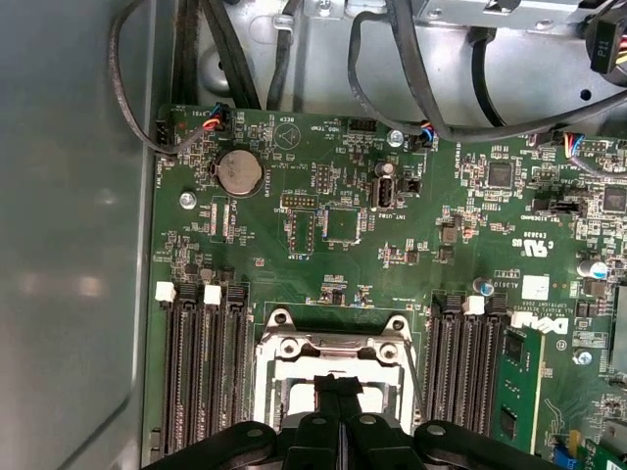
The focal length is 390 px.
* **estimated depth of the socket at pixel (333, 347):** 7.0in
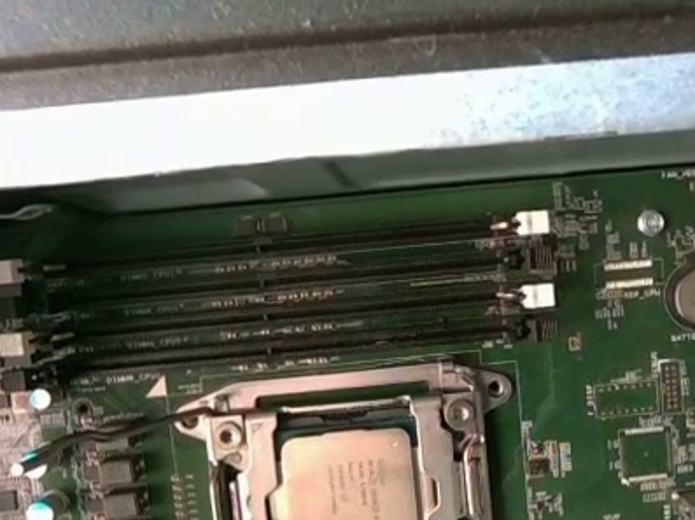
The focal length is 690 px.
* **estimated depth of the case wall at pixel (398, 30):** 2.4in
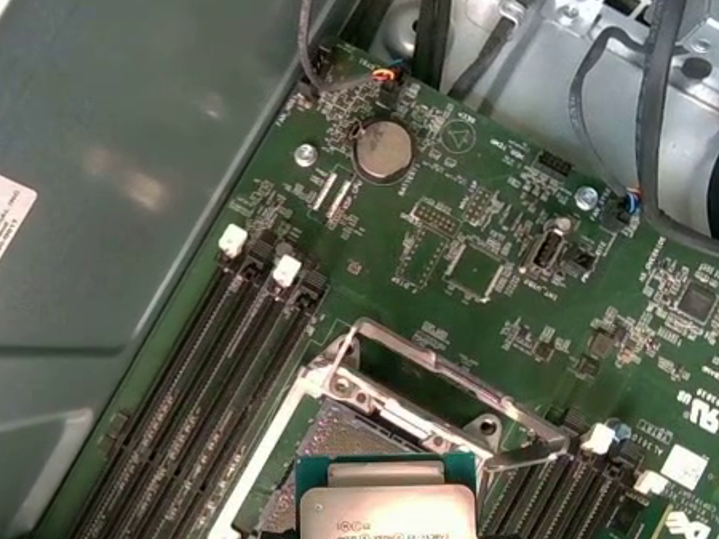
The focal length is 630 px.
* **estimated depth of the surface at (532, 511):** 8.2in
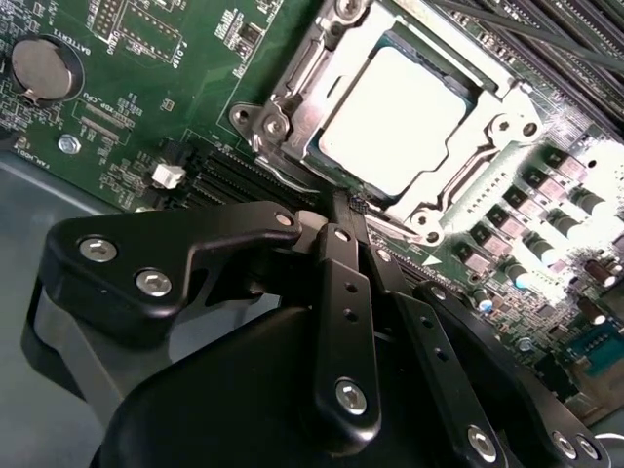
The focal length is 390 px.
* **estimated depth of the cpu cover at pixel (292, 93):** 5.3in
